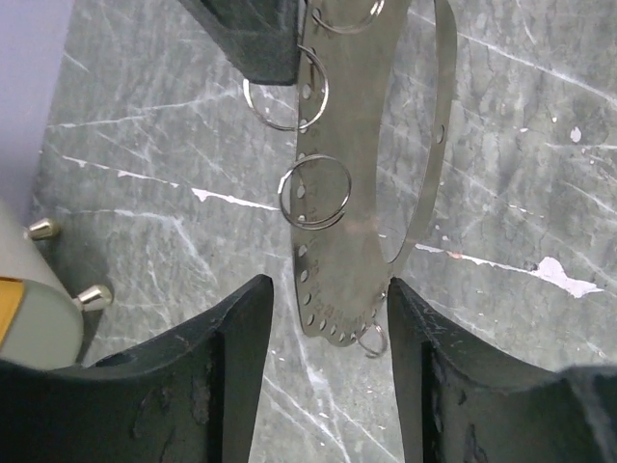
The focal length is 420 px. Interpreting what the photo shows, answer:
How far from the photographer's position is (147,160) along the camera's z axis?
1.414 feet

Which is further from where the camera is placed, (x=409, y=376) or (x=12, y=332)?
(x=12, y=332)

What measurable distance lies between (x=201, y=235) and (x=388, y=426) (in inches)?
8.81

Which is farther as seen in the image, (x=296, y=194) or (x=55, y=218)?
(x=55, y=218)

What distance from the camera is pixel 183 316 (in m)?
0.384

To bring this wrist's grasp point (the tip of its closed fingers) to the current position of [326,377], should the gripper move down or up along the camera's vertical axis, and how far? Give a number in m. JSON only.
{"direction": "down", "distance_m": 0.088}

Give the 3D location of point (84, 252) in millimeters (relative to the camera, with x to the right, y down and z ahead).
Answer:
(-242, 23, 474)

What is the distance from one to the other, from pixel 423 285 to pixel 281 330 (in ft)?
0.391

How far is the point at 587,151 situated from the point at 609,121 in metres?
0.020

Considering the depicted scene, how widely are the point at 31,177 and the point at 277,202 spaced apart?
1.244 feet

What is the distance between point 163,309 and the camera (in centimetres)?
39.9

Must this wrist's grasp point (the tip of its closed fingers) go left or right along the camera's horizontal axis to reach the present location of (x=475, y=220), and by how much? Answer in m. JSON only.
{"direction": "right", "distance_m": 0.098}

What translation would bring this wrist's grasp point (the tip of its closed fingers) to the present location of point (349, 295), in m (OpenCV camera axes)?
(0.008, 0.006, 0.006)

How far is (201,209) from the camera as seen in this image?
15.14 inches

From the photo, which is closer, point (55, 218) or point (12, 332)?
point (12, 332)

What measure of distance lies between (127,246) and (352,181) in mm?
362

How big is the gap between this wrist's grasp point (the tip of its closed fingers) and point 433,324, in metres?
0.058

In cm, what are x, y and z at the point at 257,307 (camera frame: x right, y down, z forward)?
(-1.5, 2.3, 12.6)

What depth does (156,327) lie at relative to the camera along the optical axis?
1.318 feet

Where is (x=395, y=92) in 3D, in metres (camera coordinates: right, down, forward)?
(0.062, -0.099, 0.292)

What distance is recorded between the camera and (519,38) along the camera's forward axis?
24.9cm

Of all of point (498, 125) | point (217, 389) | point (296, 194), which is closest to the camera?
point (217, 389)

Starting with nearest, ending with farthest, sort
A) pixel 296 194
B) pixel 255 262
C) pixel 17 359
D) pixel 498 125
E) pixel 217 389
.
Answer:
pixel 217 389 → pixel 296 194 → pixel 498 125 → pixel 255 262 → pixel 17 359

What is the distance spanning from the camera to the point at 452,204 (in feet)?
0.861

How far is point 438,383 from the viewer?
2.66 inches

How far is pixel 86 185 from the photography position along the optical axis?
0.484 metres

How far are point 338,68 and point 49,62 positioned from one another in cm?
54.3
